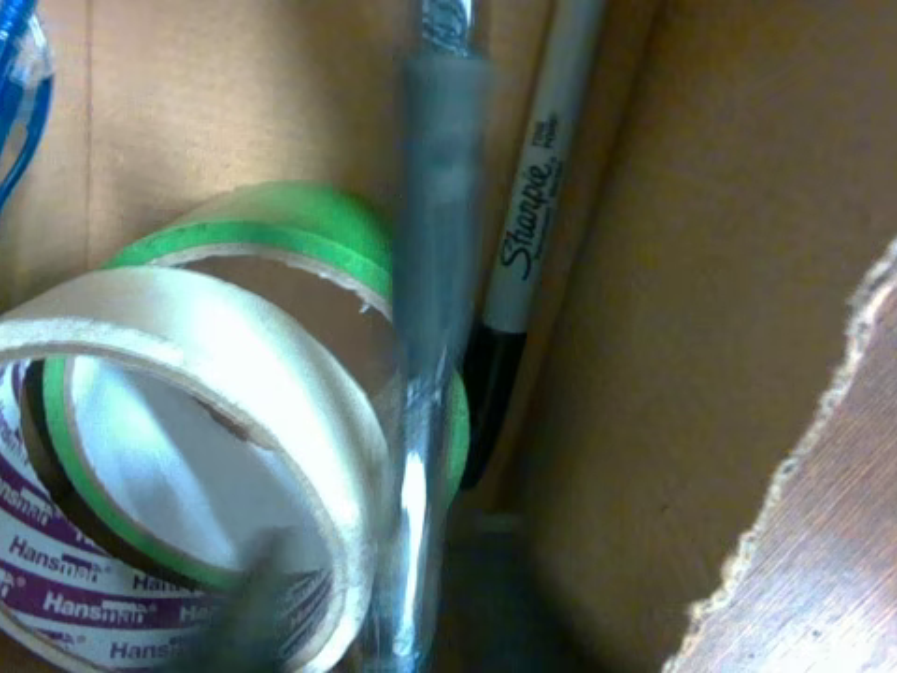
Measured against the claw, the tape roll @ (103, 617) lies left.
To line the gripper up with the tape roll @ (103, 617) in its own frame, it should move 6 cm to the left and 4 cm down.
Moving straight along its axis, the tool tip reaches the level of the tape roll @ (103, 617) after 2 cm.
